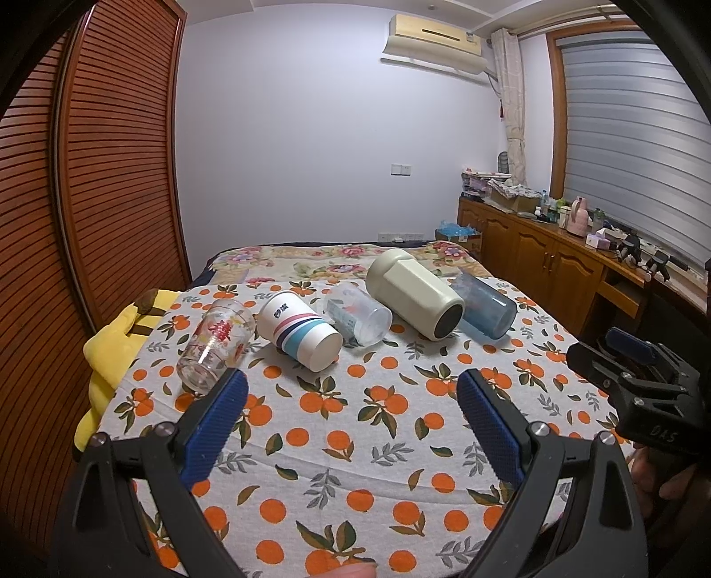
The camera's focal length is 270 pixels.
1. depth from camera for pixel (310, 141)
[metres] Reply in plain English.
Maybe 1.87 meters.
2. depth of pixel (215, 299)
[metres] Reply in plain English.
It's 0.43 meters away.
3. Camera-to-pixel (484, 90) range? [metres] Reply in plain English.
It's 1.78 meters away.
